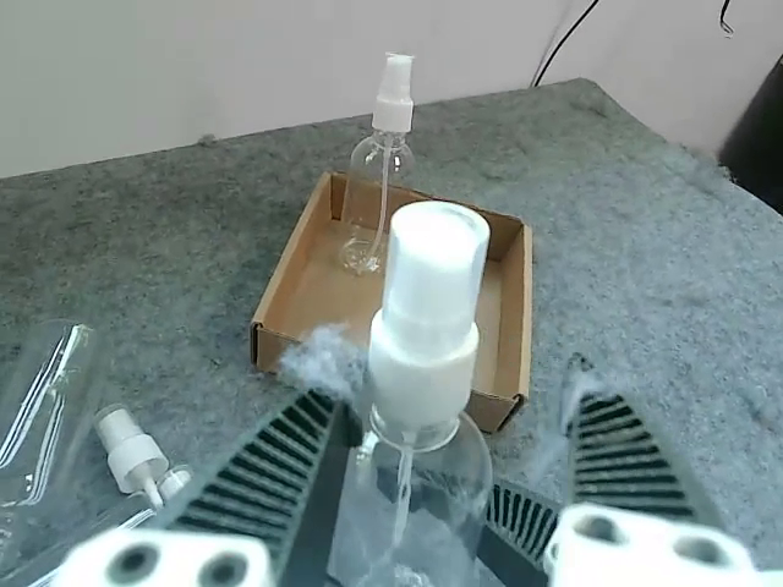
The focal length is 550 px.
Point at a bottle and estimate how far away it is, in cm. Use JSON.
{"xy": [382, 159], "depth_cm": 34.1}
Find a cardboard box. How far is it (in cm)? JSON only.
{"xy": [311, 292], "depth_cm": 37.5}
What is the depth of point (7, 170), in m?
0.40
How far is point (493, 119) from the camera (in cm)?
58.9
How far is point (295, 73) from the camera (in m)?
0.48
